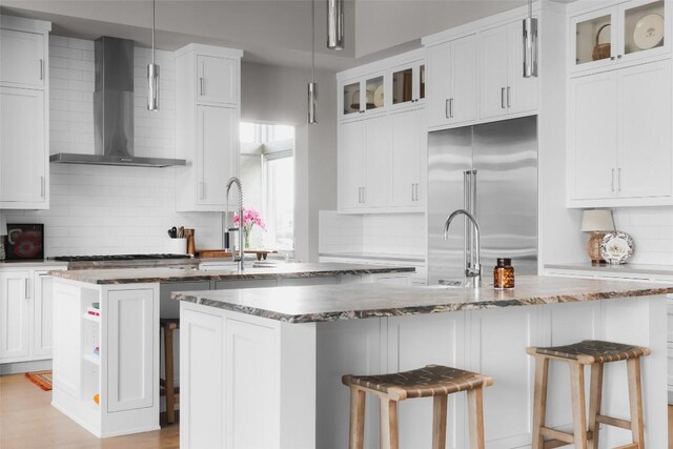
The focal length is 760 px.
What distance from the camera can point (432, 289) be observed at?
3.56m

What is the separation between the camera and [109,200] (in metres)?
7.24

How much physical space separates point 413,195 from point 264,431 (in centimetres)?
500

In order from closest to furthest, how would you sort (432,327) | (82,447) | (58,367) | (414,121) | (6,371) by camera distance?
1. (432,327)
2. (82,447)
3. (58,367)
4. (6,371)
5. (414,121)

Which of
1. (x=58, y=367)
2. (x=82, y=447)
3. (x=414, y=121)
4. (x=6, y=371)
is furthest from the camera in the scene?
(x=414, y=121)

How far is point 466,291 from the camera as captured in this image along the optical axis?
345cm

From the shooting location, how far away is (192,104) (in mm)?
7234

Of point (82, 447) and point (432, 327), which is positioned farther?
point (82, 447)

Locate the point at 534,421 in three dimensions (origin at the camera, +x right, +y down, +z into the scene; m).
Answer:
(0.94, 0.94, 3.61)

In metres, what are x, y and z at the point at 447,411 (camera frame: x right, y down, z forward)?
(0.50, 0.84, 3.40)

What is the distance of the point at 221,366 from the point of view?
10.4 feet

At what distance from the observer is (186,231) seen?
7543 mm

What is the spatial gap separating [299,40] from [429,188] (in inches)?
80.0

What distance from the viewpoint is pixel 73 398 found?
15.7 ft

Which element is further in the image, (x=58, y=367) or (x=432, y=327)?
(x=58, y=367)

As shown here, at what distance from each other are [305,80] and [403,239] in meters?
2.07

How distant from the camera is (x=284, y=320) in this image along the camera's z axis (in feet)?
8.52

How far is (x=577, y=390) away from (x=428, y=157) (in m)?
3.84

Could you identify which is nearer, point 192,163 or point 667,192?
point 667,192

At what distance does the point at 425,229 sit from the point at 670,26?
10.7ft

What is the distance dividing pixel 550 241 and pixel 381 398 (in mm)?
3470

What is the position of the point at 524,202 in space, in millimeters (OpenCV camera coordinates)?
(1479, -174, 5965)

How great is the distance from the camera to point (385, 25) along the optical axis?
7535 mm
